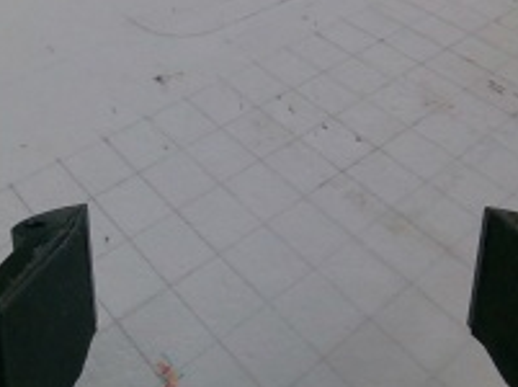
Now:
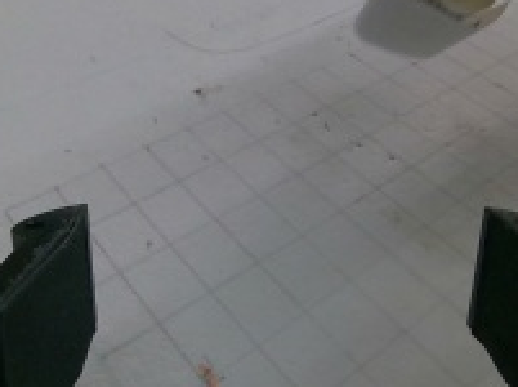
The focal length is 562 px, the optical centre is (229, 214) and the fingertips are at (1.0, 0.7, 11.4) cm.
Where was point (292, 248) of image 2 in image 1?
[254, 238]
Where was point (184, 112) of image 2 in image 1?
[144, 100]
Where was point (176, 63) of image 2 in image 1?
[136, 49]
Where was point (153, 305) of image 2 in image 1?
[110, 303]
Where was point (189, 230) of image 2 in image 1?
[148, 223]
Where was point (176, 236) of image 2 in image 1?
[135, 229]
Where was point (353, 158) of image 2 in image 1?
[317, 141]
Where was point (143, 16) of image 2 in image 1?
[102, 2]
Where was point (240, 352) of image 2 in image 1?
[200, 347]
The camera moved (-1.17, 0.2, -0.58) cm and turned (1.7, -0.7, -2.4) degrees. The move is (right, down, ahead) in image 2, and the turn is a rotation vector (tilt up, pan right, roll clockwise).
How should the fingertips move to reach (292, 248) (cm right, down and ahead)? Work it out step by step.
In image 1: (254, 238)
Lens distortion: small
With the camera's turn undone = (254, 238) rotated by (-1.7, 0.7, 2.4) degrees = (260, 256)
Shift in x = 260 - 292 = -32 px
Pixels from centre = 260 - 229 = 31 px
Depth = (focal length × move right - pixels from centre × move ahead) / shift = (562 × (-1.17) - 31 × (-0.58)) / (-32) = (-657.54 - (-17.98)) / (-32) = -639.56 / (-32) = 20.0 cm
Right of the camera = (x - centre x) × depth / focal length = (292 - 229) × 20.0 / 562 = 2.2 cm
Down from the camera = (y - centre y) × depth / focal length = (248 - 214) × 20.0 / 562 = 1.2 cm
Offset = (right, down, depth) - fingertips = (2.2, 1.2, 20.0) - (1.0, 0.7, 11.4) = (1.2, 0.5, 8.6) cm
Between the fingers? no
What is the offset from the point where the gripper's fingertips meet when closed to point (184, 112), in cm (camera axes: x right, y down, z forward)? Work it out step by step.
In image 1: (144, 100)
Lens distortion: small
With the camera's turn undone = (144, 100) rotated by (-1.7, 0.7, 2.4) degrees = (156, 114)
Shift in x = 156 - 184 = -28 px
Pixels from centre = 156 - 229 = -73 px
Depth = (focal length × move right - pixels from centre × move ahead) / shift = (562 × (-1.17) - (-73) × (-0.58)) / (-28) = (-657.54 - 42.34) / (-28) = -699.88 / (-28) = 25.0 cm
Right of the camera = (x - centre x) × depth / focal length = (184 - 229) × 25.0 / 562 = -2.0 cm
Down from the camera = (y - centre y) × depth / focal length = (112 - 214) × 25.0 / 562 = -4.5 cm
Offset = (right, down, depth) - fingertips = (-2.0, -4.5, 25.0) - (1.0, 0.7, 11.4) = (-3.0, -5.2, 13.6) cm
Between the fingers? no
